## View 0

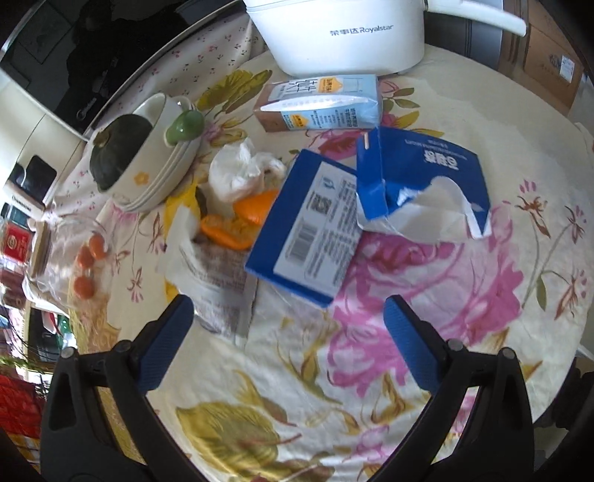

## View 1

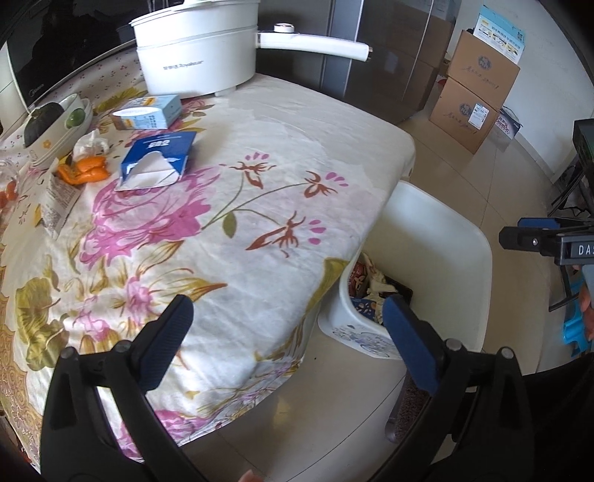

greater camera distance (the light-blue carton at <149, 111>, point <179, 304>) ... the light-blue carton at <149, 111>
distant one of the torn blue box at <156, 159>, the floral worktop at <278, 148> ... the floral worktop
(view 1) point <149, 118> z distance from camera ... 25.3cm
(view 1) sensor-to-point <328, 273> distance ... 17.4cm
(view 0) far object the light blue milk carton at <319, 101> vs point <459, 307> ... the light blue milk carton at <319, 101>
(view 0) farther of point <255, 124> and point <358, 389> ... point <255, 124>
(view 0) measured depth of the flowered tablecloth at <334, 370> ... 13.1cm
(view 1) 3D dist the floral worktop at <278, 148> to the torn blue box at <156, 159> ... 13.7cm
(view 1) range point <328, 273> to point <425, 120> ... 119.6cm
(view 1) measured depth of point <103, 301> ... 14.7cm
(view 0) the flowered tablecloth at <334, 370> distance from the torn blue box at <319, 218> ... 10.1cm
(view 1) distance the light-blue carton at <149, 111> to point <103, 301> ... 25.3cm
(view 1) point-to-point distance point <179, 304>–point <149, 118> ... 29.3cm
